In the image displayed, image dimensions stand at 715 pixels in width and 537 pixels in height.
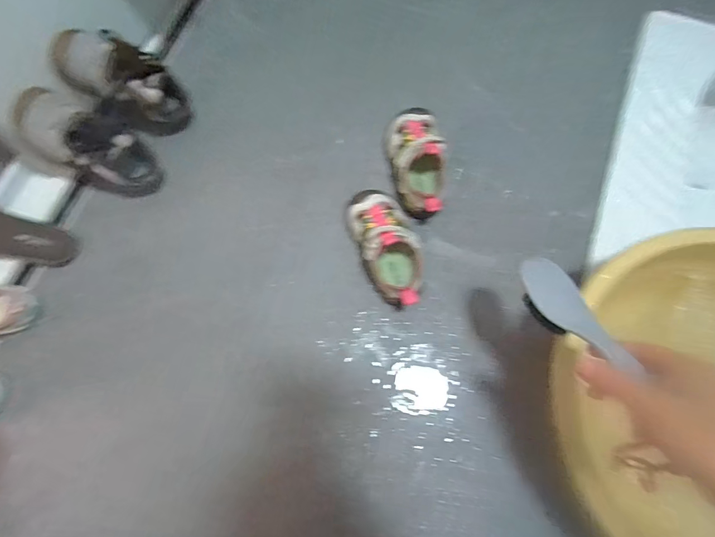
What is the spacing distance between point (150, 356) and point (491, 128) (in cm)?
56.4

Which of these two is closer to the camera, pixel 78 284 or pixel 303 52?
pixel 78 284

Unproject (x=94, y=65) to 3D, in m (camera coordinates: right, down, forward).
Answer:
(-0.323, -0.249, 0.501)

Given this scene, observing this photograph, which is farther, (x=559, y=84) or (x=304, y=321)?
(x=559, y=84)

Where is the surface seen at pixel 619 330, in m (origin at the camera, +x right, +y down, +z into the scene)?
(0.337, 0.079, 0.525)

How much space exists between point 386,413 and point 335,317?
0.135 meters

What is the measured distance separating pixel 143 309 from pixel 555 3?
77.1cm

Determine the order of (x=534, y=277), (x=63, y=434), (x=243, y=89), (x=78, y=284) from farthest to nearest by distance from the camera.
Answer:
(x=243, y=89)
(x=78, y=284)
(x=63, y=434)
(x=534, y=277)

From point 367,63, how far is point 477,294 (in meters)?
0.407

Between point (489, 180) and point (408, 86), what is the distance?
200 mm

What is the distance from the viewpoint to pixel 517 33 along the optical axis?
638 mm

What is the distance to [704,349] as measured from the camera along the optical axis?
17.71 inches

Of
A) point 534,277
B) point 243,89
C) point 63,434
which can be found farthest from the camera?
point 243,89

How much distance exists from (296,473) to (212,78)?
0.564m

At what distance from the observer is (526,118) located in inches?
22.87

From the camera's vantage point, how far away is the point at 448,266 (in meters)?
0.552

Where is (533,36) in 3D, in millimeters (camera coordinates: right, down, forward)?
(271, -358, 628)

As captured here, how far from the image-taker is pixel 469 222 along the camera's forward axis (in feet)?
1.867

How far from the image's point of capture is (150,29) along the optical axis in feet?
2.048

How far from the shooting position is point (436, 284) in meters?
0.541

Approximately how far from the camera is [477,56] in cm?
63.3

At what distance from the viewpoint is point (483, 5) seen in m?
0.668

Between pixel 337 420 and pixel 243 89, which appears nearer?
pixel 337 420
